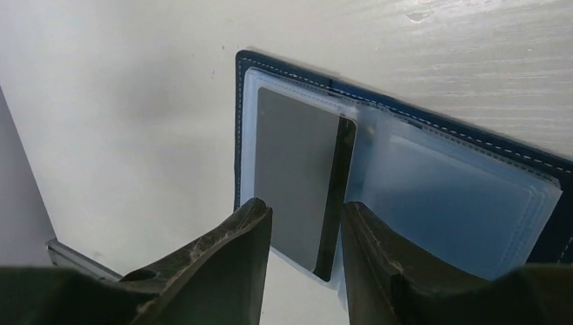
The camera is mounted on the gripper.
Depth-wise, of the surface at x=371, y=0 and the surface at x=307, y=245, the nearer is the surface at x=371, y=0.
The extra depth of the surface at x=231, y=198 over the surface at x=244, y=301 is 13.8 cm.
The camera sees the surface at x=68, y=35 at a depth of 32.6 cm.
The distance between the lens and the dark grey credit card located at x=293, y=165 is 18.0 cm.
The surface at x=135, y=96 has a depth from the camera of 27.9 cm.
